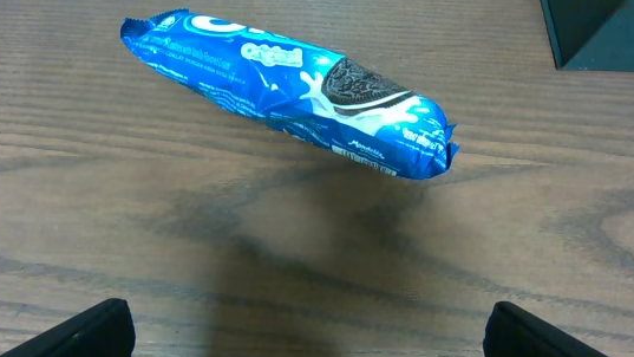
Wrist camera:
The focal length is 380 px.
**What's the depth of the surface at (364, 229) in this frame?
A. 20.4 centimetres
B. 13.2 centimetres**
A

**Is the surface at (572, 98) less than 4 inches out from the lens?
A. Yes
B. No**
B

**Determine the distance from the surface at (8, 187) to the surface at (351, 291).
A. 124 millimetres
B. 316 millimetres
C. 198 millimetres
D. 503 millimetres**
C

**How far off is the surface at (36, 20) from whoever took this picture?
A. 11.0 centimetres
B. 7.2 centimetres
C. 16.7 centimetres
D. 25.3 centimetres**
D

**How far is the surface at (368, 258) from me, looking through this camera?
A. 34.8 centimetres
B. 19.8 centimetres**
B

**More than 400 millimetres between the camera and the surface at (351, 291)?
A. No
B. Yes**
A

